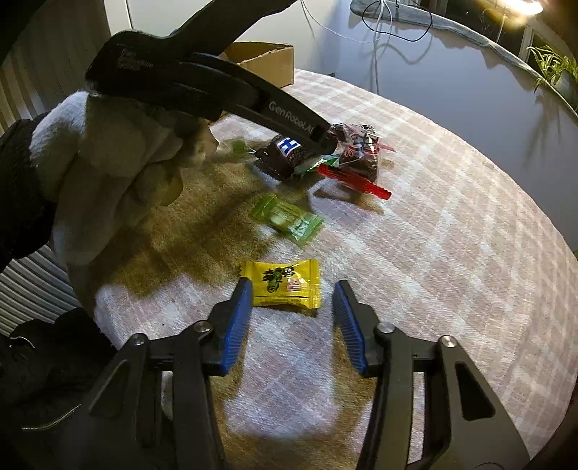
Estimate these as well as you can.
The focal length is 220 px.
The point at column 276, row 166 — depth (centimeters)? 17.1 cm.
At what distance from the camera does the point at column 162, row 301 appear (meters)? 0.118 m.
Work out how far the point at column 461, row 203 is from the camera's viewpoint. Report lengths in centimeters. 16.1 cm.
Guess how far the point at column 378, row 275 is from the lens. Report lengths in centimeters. 13.0 cm.
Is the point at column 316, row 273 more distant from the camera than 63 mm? Yes.
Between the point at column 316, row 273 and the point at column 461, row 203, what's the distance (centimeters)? 15.5 cm.
